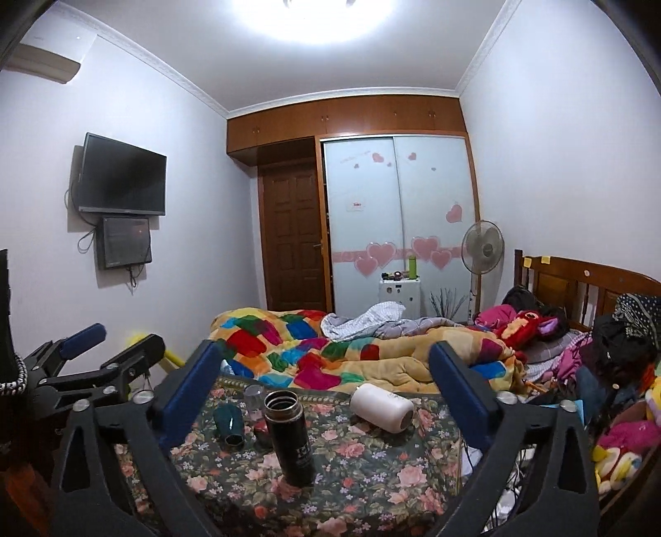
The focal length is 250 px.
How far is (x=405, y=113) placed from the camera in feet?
7.001

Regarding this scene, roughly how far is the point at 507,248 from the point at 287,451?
209.9 centimetres

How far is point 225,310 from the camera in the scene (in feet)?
8.234

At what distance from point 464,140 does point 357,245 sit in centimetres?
162.4

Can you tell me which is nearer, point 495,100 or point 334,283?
point 495,100

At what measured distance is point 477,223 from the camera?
1.739m

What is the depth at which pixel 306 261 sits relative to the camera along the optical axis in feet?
10.497

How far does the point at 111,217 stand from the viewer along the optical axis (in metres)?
1.046

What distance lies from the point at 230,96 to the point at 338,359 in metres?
2.594

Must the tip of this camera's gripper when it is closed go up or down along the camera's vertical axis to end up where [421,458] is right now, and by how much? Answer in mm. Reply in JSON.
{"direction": "down", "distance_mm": 336}

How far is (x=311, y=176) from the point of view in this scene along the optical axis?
304.2cm

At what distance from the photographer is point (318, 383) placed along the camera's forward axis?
0.863 metres

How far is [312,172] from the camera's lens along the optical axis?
119.41 inches

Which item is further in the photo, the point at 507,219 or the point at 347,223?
the point at 347,223

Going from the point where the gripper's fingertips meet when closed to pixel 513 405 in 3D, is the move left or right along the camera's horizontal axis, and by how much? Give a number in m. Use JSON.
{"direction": "right", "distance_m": 0.070}

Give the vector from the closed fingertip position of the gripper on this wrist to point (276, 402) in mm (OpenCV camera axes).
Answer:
(-73, 163, 226)

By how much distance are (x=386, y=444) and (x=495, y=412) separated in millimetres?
502

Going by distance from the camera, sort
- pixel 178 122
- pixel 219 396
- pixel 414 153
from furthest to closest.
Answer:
pixel 414 153, pixel 178 122, pixel 219 396

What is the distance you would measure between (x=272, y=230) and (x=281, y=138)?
47.91 inches

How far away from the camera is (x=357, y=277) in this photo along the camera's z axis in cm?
248.9

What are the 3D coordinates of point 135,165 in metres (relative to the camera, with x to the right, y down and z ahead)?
(-1.176, -0.678, 1.180)

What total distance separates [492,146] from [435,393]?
2024 millimetres

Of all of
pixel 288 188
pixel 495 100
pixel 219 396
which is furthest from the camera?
pixel 288 188

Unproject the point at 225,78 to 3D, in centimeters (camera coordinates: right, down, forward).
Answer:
(-87.4, -176.2, 168.7)

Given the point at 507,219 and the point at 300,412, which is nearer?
the point at 300,412

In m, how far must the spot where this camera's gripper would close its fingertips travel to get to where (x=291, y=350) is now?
1.108

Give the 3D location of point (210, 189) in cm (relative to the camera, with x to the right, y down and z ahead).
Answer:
(-110.1, -82.5, 225.2)
